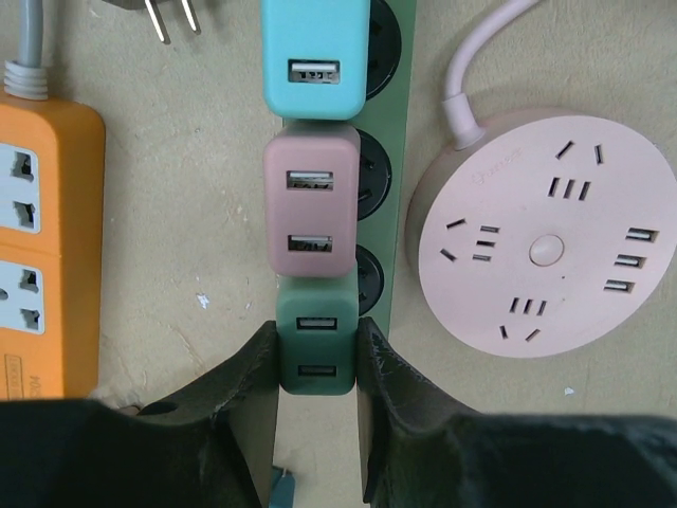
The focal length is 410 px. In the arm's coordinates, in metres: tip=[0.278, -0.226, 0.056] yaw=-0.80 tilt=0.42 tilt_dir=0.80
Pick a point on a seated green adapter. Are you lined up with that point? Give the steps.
Seated green adapter: at (318, 309)
Where the gripper would land: (327, 260)
Offset right in the picture ≈ 0.000 m
Offset up in the picture ≈ 0.019 m, after correcting for the viewing angle (in raw pixels, the point is below the landing spot)
Picture right, in the arm's axes = (cos(yaw), sin(yaw)) = (cos(-0.80), sin(-0.80)) = (0.697, -0.717)
Picture up, in the arm's axes = (-sin(yaw), cos(yaw)) = (0.717, 0.697)
Move = offset right * picture right + offset up * picture up = 0.000 * (0.697, -0.717) + 0.019 * (0.717, 0.697) = (0.014, 0.013) m
New position = tip + move = (0.278, -0.226) + (0.014, 0.013) = (0.292, -0.213) m
Distance to move = sqrt(0.014^2 + 0.013^2) = 0.019 m
Lined up (within 0.02 m)? 0.019 < 0.02, so yes
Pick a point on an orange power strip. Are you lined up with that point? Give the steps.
Orange power strip: at (53, 140)
Where the gripper would land: (327, 260)
Offset right in the picture ≈ -0.098 m
Offset up in the picture ≈ 0.061 m
Picture right, in the arm's axes = (cos(yaw), sin(yaw)) = (cos(-0.80), sin(-0.80)) = (0.697, -0.717)
Picture up, in the arm's axes = (-sin(yaw), cos(yaw)) = (0.717, 0.697)
Move = offset right * picture right + offset up * picture up = -0.098 * (0.697, -0.717) + 0.061 * (0.717, 0.697) = (-0.025, 0.113) m
New position = tip + move = (0.278, -0.226) + (-0.025, 0.113) = (0.253, -0.113) m
Distance to move = sqrt((-0.025)^2 + 0.113^2) = 0.116 m
Lined up (within 0.02 m)? 0.116 >= 0.02, so no
